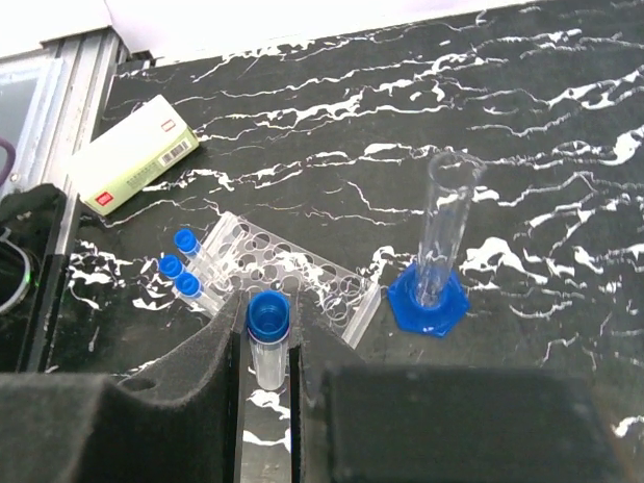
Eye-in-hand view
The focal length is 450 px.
Q1. What's the range from the camera to the spot at column 178, row 144? (in centimetres) Reply in plain English.
A1. The spot at column 178, row 144 lies at roughly 40.1 cm from the camera.

Q2. Please identify which of the spot at column 277, row 151 and the spot at column 430, row 344 is nearest the camera. Reply in plain English.
A2. Of the spot at column 277, row 151 and the spot at column 430, row 344, the camera is closer to the spot at column 430, row 344.

Q3. For my depth test, please say which of the spot at column 538, row 297 and the spot at column 53, row 66 is the farther object. Reply in plain English.
A3. Looking at the spot at column 538, row 297 and the spot at column 53, row 66, the one further back is the spot at column 53, row 66.

Q4. is the spot at column 639, row 370 more distant from the lens than the spot at column 398, row 414
A4. yes

Q5. What is the Euclidean distance between the spot at column 398, row 414 and the spot at column 639, row 370? (in centimetres) Reply in plain English.
A5. The distance from the spot at column 398, row 414 to the spot at column 639, row 370 is 33.1 cm.

